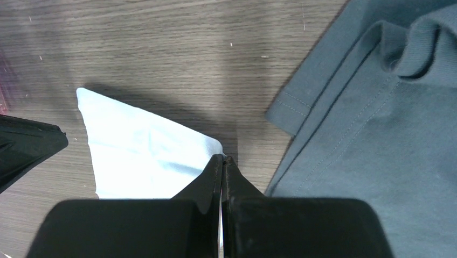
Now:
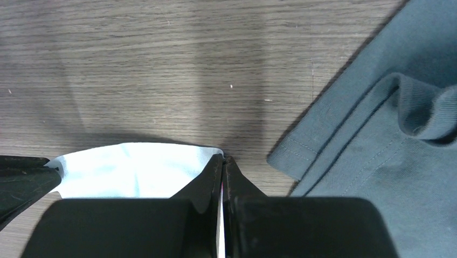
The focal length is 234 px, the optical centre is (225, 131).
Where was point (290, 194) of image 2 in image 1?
[287, 152]
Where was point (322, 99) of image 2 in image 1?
[313, 53]
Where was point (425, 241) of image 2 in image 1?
[417, 194]
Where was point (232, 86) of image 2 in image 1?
[232, 44]
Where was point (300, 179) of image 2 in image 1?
[296, 134]
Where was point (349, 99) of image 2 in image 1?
[338, 52]
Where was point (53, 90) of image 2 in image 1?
[76, 55]
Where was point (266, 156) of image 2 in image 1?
[264, 112]
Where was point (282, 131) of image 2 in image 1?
[278, 87]
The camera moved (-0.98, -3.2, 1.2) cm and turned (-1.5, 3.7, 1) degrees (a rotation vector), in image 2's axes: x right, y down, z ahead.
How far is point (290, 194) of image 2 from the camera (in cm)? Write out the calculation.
Match in image 1: (287, 152)
Lens distortion: small
Corrected for the turn = (287, 152) rotated by (1.5, -3.7, -1) degrees = (271, 145)
Parallax in y = 145 - 194 = -49 px
Pixels from centre = 145 - 131 = 14 px
Depth = (focal length * move down - pixels from centre * move ahead) / parallax = (234 * (-3.2) - 14 * 1.2) / (-49) = (-748.8 - 16.8) / (-49) = -765.6 / (-49) = 15.6 cm
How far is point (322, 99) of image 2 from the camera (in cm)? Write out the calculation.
Match in image 1: (313, 53)
Lens distortion: small
Corrected for the turn = (313, 53) rotated by (1.5, -3.7, -1) degrees = (295, 47)
Parallax in y = 47 - 99 = -52 px
Pixels from centre = 47 - 131 = -84 px
Depth = (focal length * move down - pixels from centre * move ahead) / parallax = (234 * (-3.2) - (-84) * 1.2) / (-52) = (-748.8 - (-100.8)) / (-52) = -648 / (-52) = 12.5 cm
